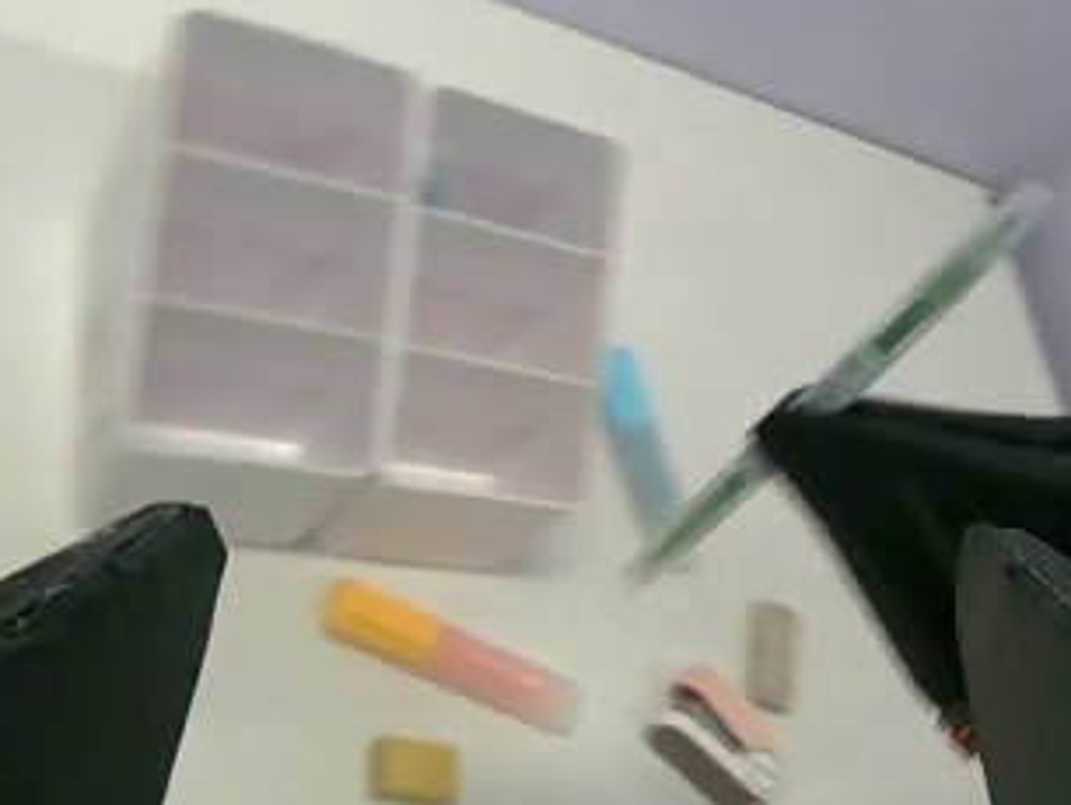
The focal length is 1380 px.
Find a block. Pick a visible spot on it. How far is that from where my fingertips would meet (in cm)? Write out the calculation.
Where the fingertips would meet: pixel (577, 555), depth: about 14.9 cm
Block: pixel (411, 771), depth: about 52.8 cm
Ahead = object depth - fingertip depth = 52.8 - 14.9 = 37.9 cm
Right of the fingertips: about -7.9 cm
Down from the fingertips: about 12.6 cm
Total distance = sqrt(ahead^2 + right^2 + down^2) = sqrt(37.9^2 + (-7.9)^2 + 12.6^2) = 40.7 cm
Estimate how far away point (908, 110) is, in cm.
94.7
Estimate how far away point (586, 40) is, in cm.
83.8
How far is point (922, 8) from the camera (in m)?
0.861
